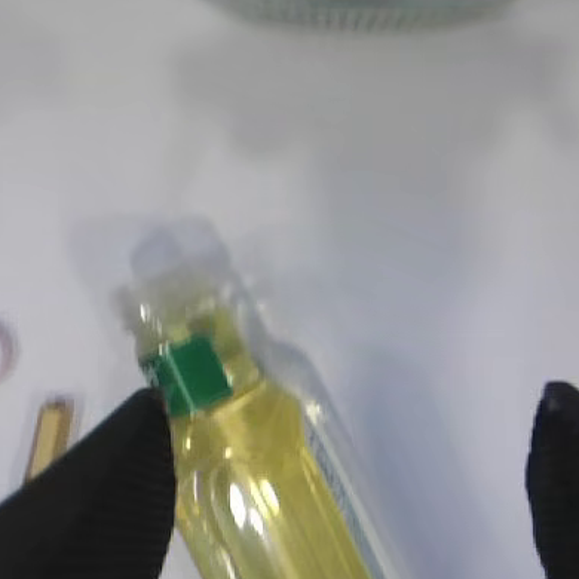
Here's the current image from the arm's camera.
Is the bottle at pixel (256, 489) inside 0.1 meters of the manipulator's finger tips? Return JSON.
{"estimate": false}

